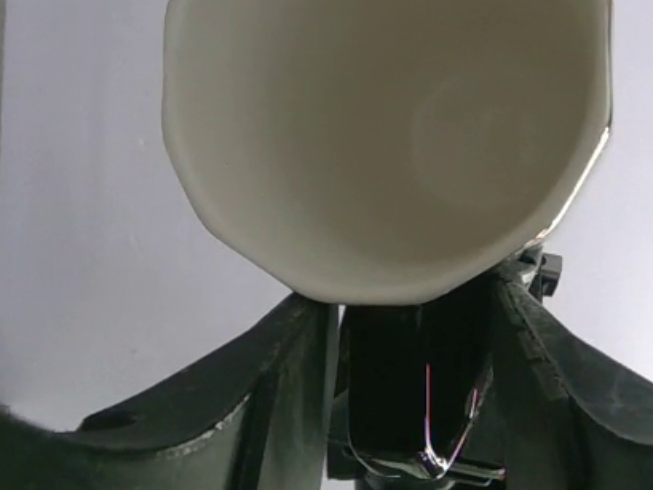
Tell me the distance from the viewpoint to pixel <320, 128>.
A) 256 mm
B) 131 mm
B
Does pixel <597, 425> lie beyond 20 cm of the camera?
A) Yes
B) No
B
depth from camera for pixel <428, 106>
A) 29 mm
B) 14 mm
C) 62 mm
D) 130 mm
D
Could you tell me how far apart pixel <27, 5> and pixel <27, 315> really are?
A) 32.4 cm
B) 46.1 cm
A
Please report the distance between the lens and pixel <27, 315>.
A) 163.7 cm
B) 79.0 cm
B
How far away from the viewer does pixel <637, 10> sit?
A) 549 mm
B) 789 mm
B
